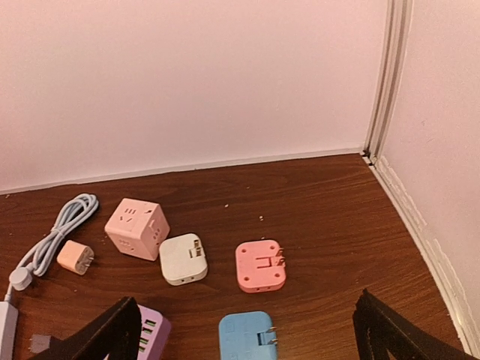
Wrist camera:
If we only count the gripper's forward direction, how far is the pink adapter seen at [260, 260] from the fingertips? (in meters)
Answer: The pink adapter seen at [260, 260]: 0.170 m.
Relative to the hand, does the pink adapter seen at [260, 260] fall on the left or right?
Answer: I'm going with right.
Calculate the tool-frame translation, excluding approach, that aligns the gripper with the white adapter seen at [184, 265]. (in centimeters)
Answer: In the gripper frame, pointing the fingers straight at the white adapter seen at [184, 265] calls for a shift of 7.6 cm to the left and 13.1 cm down.
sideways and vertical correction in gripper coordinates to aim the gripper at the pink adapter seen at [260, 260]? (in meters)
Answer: To center the pink adapter seen at [260, 260] on the tool axis, the gripper moves 0.018 m to the right and 0.123 m down.
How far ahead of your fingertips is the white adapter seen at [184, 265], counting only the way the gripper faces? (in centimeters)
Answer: The white adapter seen at [184, 265] is 16.6 cm ahead.
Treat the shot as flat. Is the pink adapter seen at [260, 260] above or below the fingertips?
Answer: In the shot, the pink adapter seen at [260, 260] is above the fingertips.
